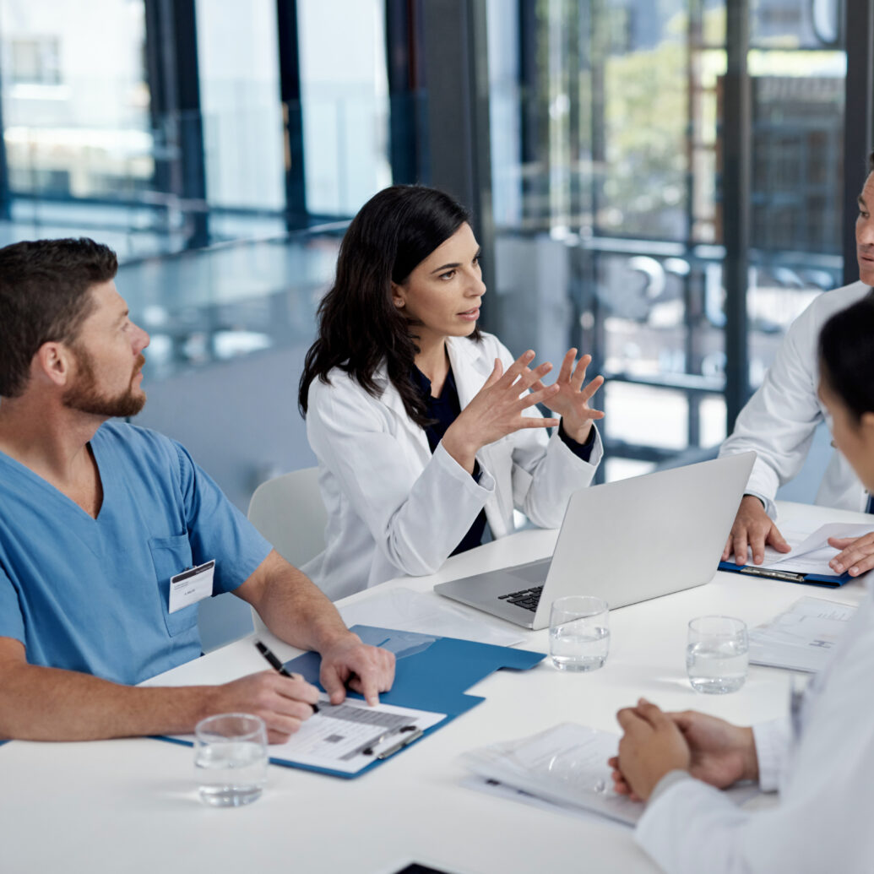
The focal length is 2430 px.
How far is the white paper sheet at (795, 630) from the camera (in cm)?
305.4
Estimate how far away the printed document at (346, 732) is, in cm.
277.9
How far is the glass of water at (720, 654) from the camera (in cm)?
289.7
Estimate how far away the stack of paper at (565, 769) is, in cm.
268.6
